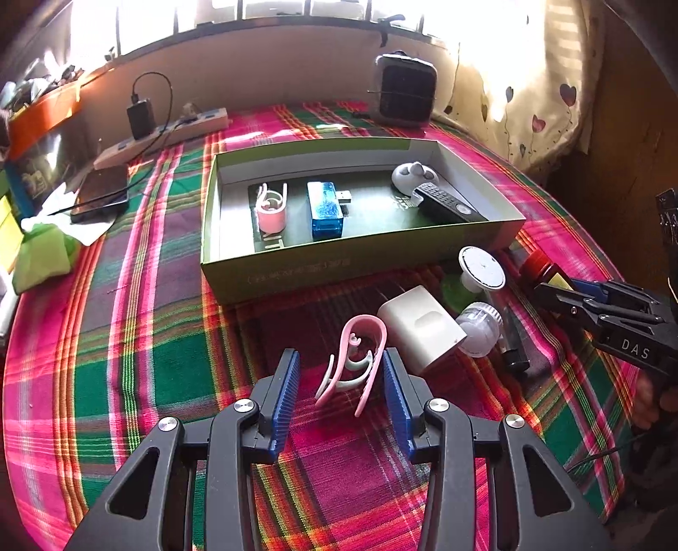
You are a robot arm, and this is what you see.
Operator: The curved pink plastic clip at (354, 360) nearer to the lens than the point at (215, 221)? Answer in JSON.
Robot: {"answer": true}
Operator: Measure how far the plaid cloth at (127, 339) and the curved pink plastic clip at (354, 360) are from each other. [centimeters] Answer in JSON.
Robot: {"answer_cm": 14.1}
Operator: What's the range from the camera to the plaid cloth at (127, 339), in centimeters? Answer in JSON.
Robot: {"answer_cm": 12.3}
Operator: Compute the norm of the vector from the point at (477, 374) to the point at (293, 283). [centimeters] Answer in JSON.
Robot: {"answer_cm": 11.9}
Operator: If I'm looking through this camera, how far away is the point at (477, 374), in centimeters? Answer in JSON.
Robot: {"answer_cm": 12.9}
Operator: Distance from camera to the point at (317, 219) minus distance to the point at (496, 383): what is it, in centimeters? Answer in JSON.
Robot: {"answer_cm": 4.7}
